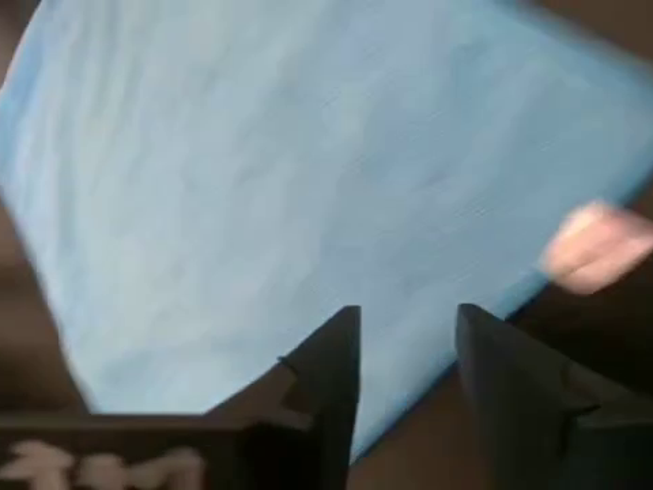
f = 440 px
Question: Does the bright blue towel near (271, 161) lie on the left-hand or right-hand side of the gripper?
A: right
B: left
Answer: B: left

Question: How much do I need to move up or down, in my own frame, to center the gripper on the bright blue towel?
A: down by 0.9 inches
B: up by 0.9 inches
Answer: B: up by 0.9 inches

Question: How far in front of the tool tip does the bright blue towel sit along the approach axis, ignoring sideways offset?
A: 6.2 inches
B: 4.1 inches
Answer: B: 4.1 inches

